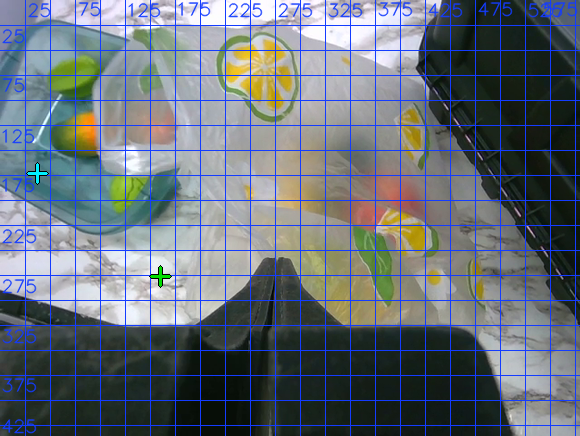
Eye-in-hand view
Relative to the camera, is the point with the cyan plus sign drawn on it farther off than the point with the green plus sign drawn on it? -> Yep
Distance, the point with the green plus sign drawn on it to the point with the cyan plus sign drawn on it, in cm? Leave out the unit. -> 30.5
